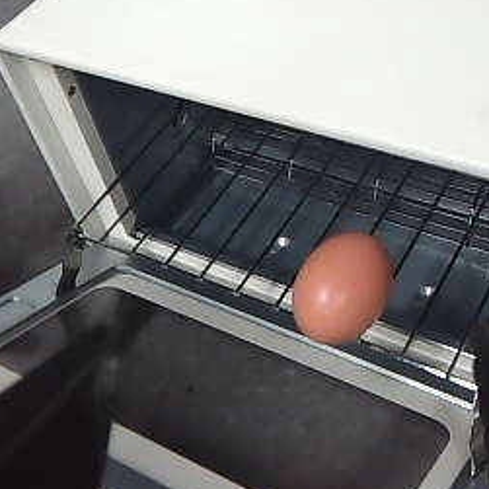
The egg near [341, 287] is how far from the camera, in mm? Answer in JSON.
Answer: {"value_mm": 427}
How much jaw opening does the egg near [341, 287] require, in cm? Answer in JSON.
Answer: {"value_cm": 5.9}
